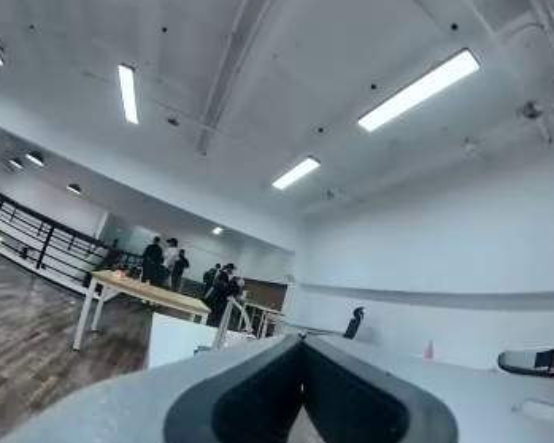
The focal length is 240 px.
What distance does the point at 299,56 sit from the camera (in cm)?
232.0

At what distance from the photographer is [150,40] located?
104.34 inches

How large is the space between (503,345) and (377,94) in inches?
115.08

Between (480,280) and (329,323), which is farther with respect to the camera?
(329,323)

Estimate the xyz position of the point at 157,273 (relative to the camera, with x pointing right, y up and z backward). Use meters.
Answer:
(-2.325, -1.019, -4.398)

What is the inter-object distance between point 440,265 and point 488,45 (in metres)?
2.359

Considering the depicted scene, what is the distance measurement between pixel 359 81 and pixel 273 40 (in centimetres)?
105.0

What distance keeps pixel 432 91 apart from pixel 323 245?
3606 millimetres

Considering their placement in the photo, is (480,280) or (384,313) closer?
(480,280)

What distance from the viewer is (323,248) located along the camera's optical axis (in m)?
4.731

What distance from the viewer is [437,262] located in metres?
2.454

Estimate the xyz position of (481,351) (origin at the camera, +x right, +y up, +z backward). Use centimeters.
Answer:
(194.1, -128.1, -166.4)

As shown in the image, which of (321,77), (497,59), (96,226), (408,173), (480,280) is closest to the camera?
(497,59)

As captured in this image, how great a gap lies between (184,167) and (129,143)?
3.965ft

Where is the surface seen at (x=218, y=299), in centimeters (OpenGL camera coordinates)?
(-142.3, -186.6, -555.5)

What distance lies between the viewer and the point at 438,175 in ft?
9.137

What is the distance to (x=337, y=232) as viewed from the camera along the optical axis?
4498 millimetres

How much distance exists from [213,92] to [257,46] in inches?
41.78

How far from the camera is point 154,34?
2.543m

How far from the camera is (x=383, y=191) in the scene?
3.721 meters

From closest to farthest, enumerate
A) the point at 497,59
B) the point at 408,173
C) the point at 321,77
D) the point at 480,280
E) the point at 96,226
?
the point at 497,59 < the point at 480,280 < the point at 321,77 < the point at 408,173 < the point at 96,226

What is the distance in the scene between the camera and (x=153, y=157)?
4.397 meters

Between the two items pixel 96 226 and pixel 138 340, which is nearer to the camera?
pixel 138 340
